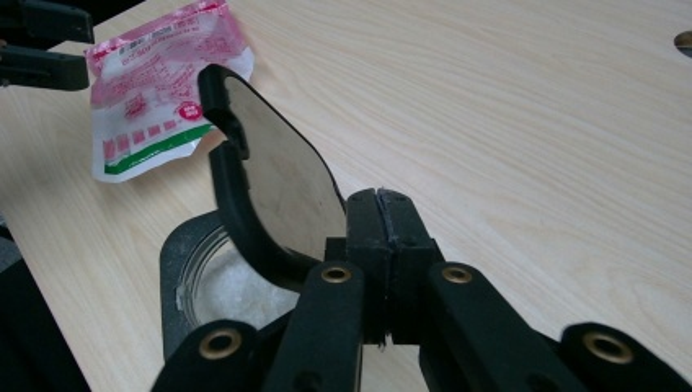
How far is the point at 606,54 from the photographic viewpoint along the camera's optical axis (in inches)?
12.55

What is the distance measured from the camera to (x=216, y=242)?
6.45 inches

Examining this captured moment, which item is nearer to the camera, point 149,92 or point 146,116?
point 146,116

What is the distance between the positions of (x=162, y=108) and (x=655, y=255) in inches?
14.64

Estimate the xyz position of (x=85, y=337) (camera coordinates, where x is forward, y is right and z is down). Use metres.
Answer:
(0.222, -0.164, 0.089)

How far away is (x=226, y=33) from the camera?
0.360 meters

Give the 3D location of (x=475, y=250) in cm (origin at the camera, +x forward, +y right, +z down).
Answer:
(22.8, 8.4, 3.5)

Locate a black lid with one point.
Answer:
(273, 188)

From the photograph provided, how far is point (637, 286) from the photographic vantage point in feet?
0.677

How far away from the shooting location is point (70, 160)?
310mm

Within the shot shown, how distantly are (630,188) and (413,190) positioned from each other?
0.147m

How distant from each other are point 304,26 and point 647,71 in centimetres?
32.6

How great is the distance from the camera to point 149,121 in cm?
29.0

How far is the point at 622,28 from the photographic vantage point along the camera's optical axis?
33.7 cm

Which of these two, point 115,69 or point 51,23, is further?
point 115,69

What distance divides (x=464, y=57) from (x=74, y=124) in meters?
0.377

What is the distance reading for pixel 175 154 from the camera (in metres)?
0.267

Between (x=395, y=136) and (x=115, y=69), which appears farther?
(x=115, y=69)
